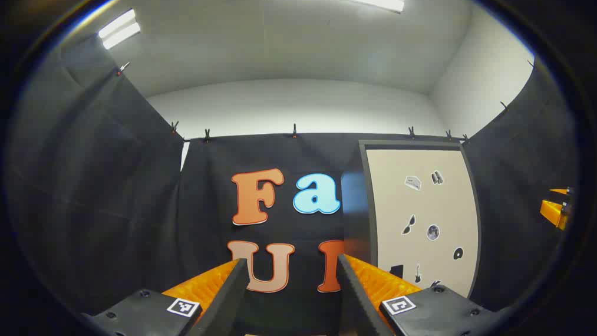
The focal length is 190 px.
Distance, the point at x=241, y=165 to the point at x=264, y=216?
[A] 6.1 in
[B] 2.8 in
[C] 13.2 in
[C] 13.2 in
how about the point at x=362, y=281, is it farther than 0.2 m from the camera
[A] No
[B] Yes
[A] No
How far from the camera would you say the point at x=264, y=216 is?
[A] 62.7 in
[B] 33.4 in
[B] 33.4 in
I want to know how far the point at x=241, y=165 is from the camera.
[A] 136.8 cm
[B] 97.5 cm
[B] 97.5 cm
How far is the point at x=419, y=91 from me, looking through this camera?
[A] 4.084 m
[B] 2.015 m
[B] 2.015 m
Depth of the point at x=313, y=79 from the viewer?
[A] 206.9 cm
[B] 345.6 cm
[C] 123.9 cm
[A] 206.9 cm
